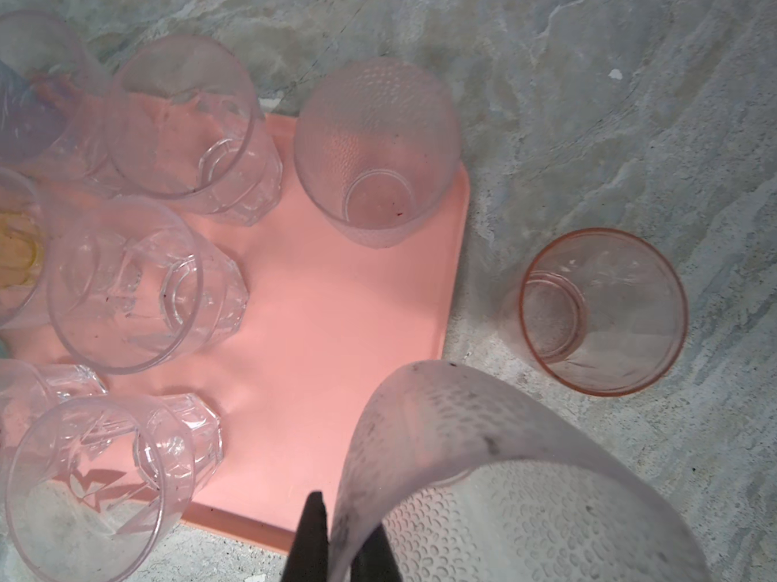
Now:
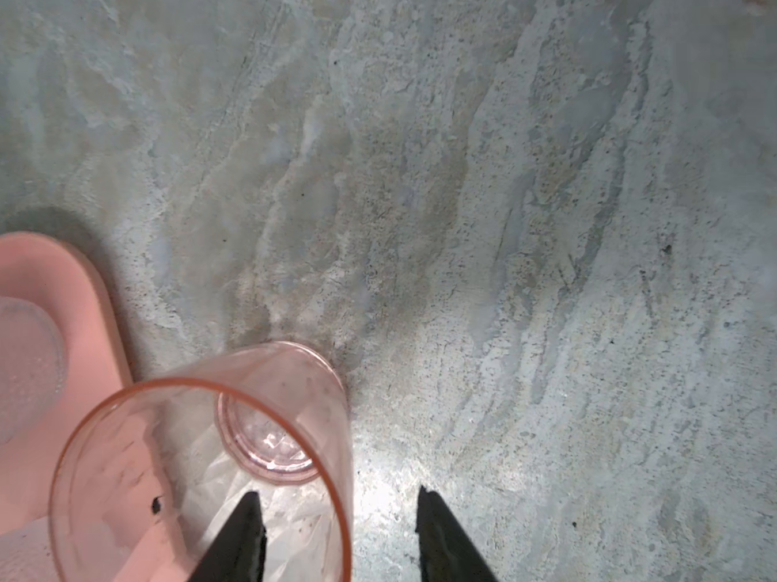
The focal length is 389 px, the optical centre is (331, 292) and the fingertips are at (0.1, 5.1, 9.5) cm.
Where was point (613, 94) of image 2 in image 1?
out of view
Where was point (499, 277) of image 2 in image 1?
[701, 302]
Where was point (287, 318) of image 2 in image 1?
[562, 266]
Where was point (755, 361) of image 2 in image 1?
out of view
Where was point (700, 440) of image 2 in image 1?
out of view
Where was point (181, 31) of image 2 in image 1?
[569, 89]
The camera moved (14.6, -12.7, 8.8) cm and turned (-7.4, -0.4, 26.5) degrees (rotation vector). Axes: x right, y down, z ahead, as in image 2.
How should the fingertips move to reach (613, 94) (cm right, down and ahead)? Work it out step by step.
In image 1: out of view, so can't triangulate
Estimated depth ≈ 14.2 cm
Right of the camera ≈ 10.3 cm
Down from the camera ≈ -6.8 cm
From the fingertips = (right, down, depth) - fingertips = (10.3, -6.8, 14.2) - (0.1, 5.1, 9.5) = (10.2, -11.9, 4.7) cm
Between the fingers? no
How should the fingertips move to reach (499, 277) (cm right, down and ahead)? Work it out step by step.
In image 1: (701, 302)
Lens distortion: small
Corrected for the turn = (701, 302) rotated by (7.4, 0.4, -26.5) degrees = (671, 79)
Shift in y = 79 - 277 = -198 px
Pixels from centre = 79 - 292 = -213 px
Depth = (focal length * move down - pixels from centre * move ahead) / shift = (389 * (-12.7) - (-213) * 8.8) / (-198) = (-4940.3 - (-1874.4)) / (-198) = -3065.9 / (-198) = 15.5 cm
Right of the camera = (x - centre x) * depth / focal length = (499 - 331) * 15.5 / 389 = 6.7 cm
Down from the camera = (y - centre y) * depth / focal length = (277 - 292) * 15.5 / 389 = -0.6 cm
From the fingertips = (right, down, depth) - fingertips = (6.7, -0.6, 15.5) - (0.1, 5.1, 9.5) = (6.6, -5.7, 6.0) cm
Between the fingers? no
